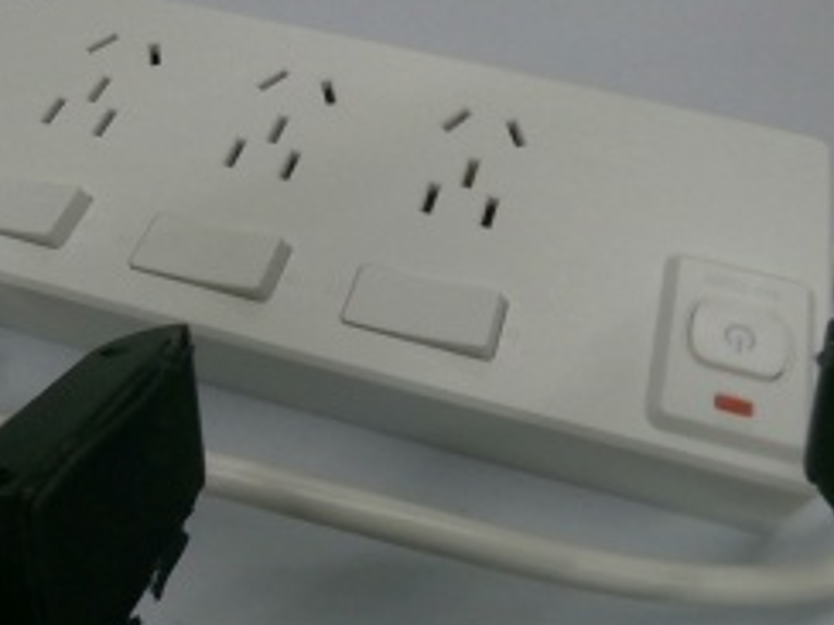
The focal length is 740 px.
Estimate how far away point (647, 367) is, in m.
0.138
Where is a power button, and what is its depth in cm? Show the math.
Location: (736, 332)
Opposite edges: (693, 327), (786, 350)
Size in pixels = sqrt((786 - 693)^2 + (350 - 327)^2) = 96 px
True size ≈ 1.7 cm
Distance = focal length * true size / size in pixels = 740 * 1.7 / 96 = 13.1 cm
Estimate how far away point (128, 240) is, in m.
0.148
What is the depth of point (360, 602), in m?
0.140
